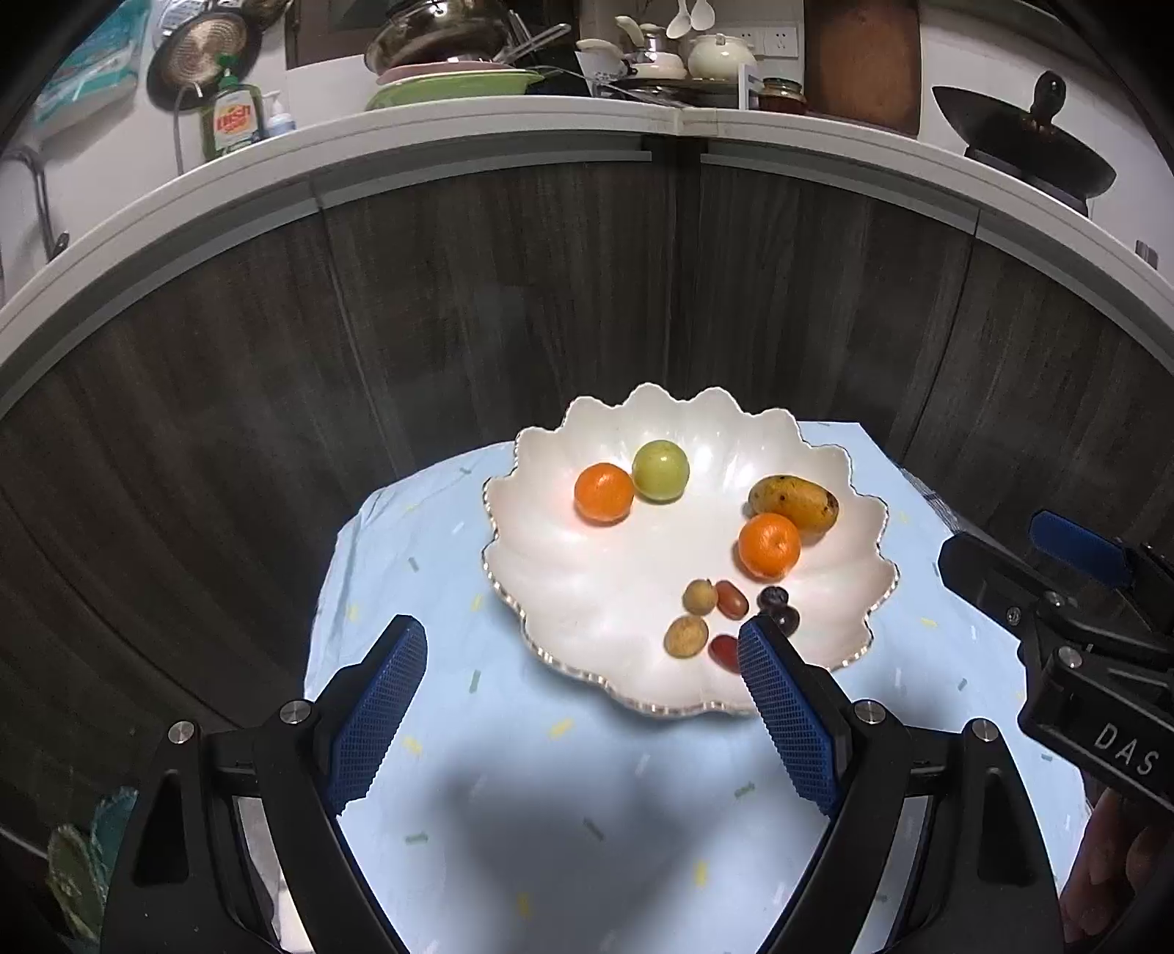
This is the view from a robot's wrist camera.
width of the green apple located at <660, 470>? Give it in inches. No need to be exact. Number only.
2
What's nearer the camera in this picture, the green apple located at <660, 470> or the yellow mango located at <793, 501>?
yellow mango
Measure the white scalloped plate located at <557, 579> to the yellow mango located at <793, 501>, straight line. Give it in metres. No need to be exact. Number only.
0.18
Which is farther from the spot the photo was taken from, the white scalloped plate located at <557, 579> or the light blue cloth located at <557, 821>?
white scalloped plate
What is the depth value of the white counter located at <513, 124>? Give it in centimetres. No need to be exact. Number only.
30
